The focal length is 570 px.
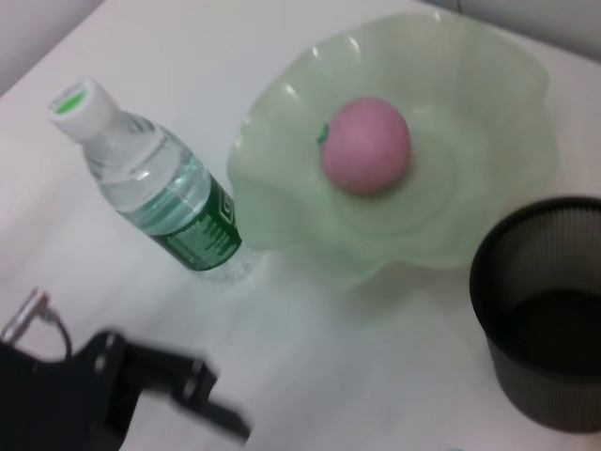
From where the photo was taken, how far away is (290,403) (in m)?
0.361

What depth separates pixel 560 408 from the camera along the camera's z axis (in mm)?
258

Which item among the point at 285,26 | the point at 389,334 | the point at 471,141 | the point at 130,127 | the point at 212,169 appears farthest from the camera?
the point at 285,26

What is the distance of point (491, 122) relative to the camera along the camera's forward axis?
1.268 feet

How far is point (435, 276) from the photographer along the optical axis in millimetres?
369

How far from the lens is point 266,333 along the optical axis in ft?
1.291

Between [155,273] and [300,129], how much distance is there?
0.164 metres

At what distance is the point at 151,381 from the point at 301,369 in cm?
14.3

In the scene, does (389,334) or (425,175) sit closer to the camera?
(389,334)

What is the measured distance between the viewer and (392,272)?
0.381 meters

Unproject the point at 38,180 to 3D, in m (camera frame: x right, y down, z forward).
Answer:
(-0.269, -0.046, 0.575)

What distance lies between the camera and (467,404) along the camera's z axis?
1.063ft

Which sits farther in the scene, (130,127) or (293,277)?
(293,277)

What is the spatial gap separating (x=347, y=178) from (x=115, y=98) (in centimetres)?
32.5

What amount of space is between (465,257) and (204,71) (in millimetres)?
356

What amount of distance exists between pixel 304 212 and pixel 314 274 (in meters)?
0.049

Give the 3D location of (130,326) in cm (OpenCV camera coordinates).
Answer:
(-13.5, 7.6, 43.9)

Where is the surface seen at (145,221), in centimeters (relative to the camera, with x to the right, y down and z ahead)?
(-9.9, -0.4, 35.0)

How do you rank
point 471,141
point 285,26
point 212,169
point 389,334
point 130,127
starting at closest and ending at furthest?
point 130,127
point 389,334
point 471,141
point 212,169
point 285,26

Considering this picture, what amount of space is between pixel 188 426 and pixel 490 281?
224 mm

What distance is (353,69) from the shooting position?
43.6 cm

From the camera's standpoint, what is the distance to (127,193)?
0.334m

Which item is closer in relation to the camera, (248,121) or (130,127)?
(130,127)
